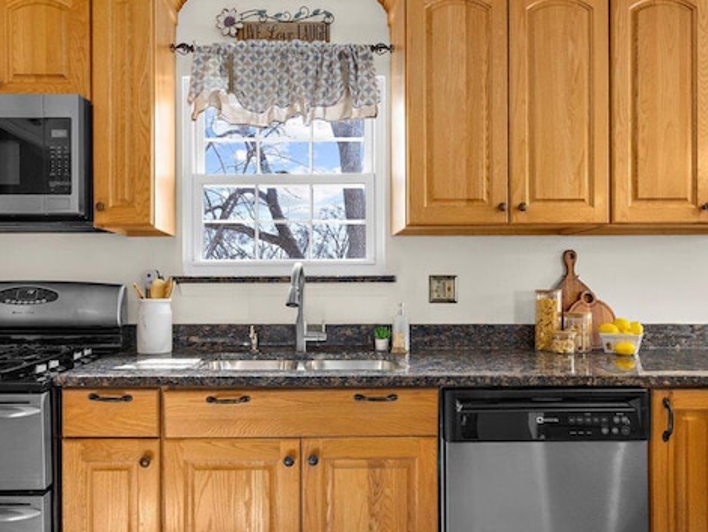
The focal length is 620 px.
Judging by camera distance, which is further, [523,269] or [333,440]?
[523,269]

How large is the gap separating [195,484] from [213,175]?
1368mm

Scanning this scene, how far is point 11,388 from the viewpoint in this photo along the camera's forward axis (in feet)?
5.71

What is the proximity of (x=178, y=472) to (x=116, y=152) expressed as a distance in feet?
3.81

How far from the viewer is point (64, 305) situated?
2.40m

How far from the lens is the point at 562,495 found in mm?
1892

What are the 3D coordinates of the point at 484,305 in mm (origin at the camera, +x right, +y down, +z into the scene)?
(552, 170, 2659)

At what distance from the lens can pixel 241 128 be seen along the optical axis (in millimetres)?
2726

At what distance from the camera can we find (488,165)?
230 cm

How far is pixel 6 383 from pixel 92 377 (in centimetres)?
24

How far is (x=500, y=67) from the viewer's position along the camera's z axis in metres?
2.32

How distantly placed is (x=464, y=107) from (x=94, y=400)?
5.34ft

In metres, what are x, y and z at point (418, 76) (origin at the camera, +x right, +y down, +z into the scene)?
(0.23, -0.69, 2.31)

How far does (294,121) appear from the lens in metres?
2.74

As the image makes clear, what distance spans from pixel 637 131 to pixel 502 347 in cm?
97

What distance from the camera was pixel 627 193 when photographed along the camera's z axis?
2332 millimetres

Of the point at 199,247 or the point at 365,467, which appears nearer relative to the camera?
the point at 365,467

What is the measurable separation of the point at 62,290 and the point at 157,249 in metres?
0.41

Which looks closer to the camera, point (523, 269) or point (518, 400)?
point (518, 400)

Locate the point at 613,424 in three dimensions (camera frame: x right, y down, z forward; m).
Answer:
(0.79, 0.49, 1.91)

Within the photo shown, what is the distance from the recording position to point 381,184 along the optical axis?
2720 mm
